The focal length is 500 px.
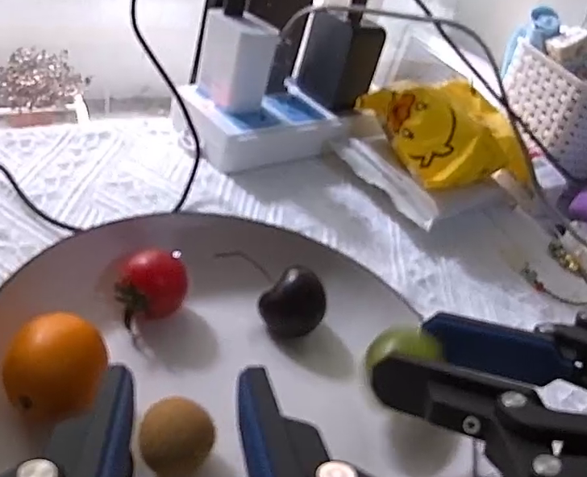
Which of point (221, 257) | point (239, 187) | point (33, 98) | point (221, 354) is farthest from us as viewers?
point (33, 98)

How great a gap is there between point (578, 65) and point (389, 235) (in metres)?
0.257

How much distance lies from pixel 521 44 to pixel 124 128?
0.357m

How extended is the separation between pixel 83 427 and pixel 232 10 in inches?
10.55

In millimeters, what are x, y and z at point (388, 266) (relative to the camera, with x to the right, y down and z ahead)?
(54, 15, 274)

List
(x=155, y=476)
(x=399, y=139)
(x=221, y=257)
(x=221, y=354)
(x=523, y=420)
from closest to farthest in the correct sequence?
(x=523, y=420) → (x=155, y=476) → (x=221, y=354) → (x=221, y=257) → (x=399, y=139)

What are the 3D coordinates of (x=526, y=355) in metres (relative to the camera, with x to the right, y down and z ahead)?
(0.085, 0.040, 0.159)

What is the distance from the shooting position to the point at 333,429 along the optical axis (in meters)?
0.177

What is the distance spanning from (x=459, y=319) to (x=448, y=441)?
45 millimetres

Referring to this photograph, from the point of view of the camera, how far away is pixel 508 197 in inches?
14.70

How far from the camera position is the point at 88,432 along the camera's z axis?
0.276 feet

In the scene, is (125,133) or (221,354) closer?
(221,354)

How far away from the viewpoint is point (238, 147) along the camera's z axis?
0.944 feet

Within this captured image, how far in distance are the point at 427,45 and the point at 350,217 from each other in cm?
205.8

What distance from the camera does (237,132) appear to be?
0.939ft

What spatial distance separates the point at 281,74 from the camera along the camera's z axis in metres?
0.341

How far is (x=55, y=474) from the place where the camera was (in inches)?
2.69

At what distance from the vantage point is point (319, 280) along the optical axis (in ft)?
0.663

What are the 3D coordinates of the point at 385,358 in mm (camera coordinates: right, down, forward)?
(30, 37, 150)

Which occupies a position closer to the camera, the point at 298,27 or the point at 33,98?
the point at 298,27

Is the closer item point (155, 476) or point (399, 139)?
point (155, 476)

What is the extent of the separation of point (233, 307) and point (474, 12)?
211.8 cm

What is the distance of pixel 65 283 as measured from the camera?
169 millimetres
